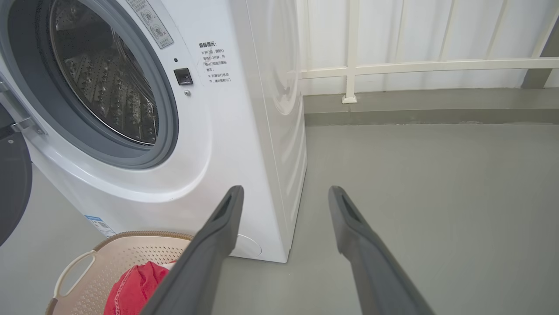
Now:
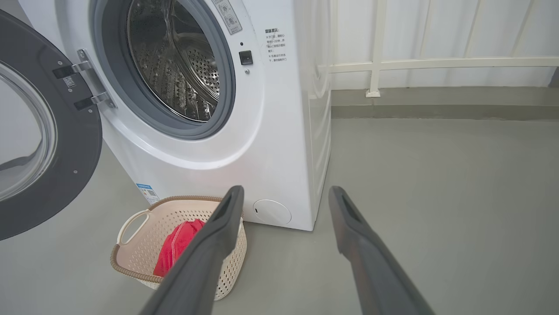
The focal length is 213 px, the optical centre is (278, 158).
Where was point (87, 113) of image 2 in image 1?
[7, 144]
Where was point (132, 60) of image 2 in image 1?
[61, 77]
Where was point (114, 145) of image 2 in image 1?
[51, 174]
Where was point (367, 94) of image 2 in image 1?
[343, 100]
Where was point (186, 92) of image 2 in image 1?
[141, 106]
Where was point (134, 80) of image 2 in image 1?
[65, 101]
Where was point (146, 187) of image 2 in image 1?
[97, 219]
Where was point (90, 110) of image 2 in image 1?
[10, 140]
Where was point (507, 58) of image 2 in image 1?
[481, 60]
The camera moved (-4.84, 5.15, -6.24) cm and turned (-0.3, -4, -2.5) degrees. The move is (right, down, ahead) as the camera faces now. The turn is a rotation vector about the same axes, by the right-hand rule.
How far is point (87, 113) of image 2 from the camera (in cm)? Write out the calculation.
Match in image 1: (7, 144)
Lens distortion: too large to triangulate
Depth by eye: about 46.3 cm
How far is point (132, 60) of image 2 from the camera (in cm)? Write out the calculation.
Match in image 1: (61, 77)
Lens distortion: too large to triangulate
Depth by eye: about 49.4 cm
